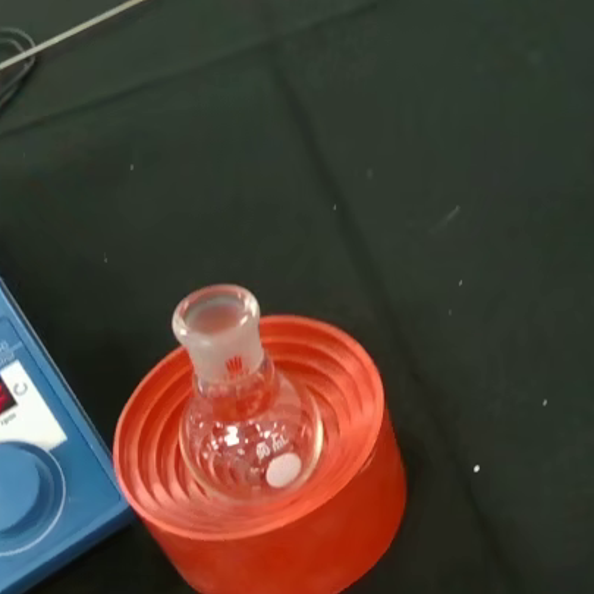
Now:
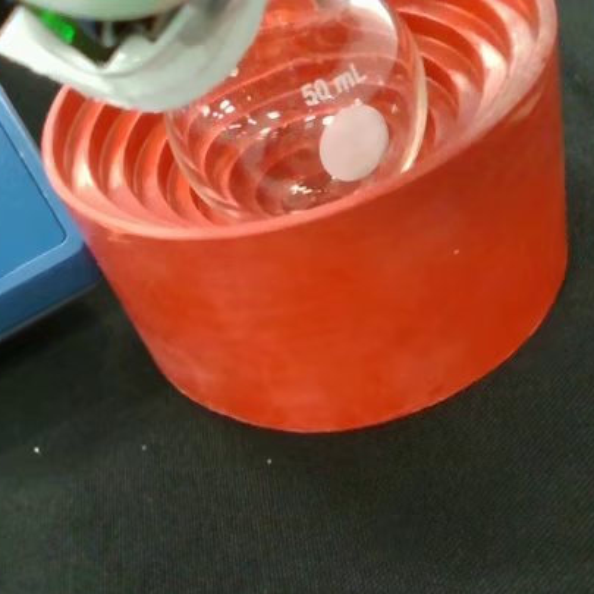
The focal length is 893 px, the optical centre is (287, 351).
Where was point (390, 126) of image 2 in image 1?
[302, 457]
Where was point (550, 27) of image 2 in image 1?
[380, 412]
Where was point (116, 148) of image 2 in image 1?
[151, 453]
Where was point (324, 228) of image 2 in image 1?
[271, 533]
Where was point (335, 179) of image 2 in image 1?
[274, 486]
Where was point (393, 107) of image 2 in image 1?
[303, 447]
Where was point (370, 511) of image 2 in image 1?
out of view
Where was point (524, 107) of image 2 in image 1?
[366, 462]
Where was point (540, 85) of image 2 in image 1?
[374, 448]
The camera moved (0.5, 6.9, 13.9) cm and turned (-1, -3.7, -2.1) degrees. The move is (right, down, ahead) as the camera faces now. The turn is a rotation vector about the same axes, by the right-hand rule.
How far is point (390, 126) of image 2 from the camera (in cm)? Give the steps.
Match in image 1: (302, 457)
Lens distortion: small
Without the rotation = (302, 457) rotated by (1, 3.7, 2.1) degrees = (356, 443)
Shift in y = 443 - 126 = 317 px
Pixels from centre = 443 - 351 = 92 px
Depth = (focal length * move down - pixels from centre * move ahead) / shift = (893 * 6.9 - 92 * 13.9) / 317 = (6161.7 - 1278.8) / 317 = 4882.9 / 317 = 15.4 cm
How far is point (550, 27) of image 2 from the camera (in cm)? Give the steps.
Match in image 1: (380, 412)
Lens distortion: small
Without the rotation = (380, 412) rotated by (1, 3.7, 2.1) degrees = (437, 401)
Shift in y = 401 - 27 = 374 px
Pixels from centre = 401 - 351 = 50 px
Depth = (focal length * move down - pixels from centre * move ahead) / shift = (893 * 6.9 - 50 * 13.9) / 374 = (6161.7 - 695) / 374 = 5466.7 / 374 = 14.6 cm
